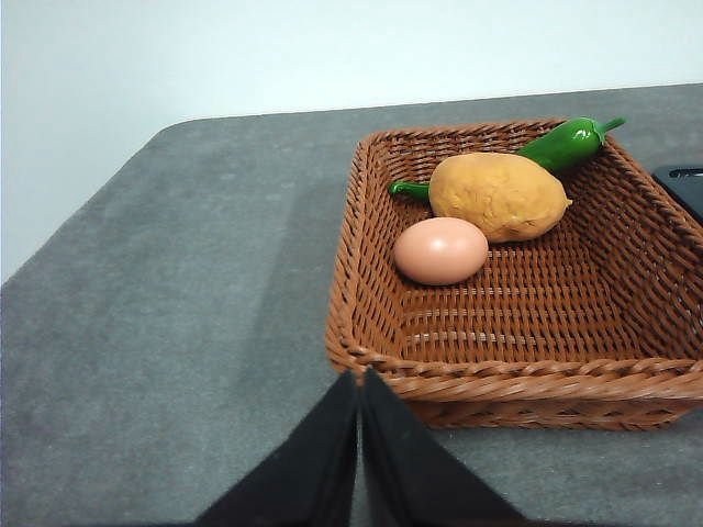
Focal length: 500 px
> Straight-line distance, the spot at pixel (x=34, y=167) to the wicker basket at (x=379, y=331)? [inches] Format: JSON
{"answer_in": 28.0}
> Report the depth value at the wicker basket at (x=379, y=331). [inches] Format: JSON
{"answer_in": 10.3}
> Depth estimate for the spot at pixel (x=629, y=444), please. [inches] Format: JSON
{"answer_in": 9.2}
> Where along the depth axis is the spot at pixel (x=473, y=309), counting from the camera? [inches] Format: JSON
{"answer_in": 12.1}
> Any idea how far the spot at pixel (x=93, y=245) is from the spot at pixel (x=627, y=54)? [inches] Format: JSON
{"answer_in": 27.3}
